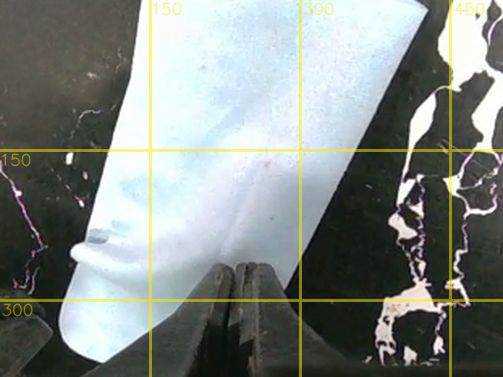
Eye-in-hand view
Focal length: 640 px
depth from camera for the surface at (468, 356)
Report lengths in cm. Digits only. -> 16.5
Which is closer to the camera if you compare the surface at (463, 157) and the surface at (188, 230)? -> surface at (463, 157)
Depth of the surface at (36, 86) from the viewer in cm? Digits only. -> 18.2
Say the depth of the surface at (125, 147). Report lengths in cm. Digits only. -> 17.7
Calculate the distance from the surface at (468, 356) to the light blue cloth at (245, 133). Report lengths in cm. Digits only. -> 8.3
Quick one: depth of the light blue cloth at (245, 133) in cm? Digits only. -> 16.5
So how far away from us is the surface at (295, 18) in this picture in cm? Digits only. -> 15.4
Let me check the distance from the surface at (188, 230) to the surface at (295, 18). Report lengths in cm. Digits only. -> 6.3
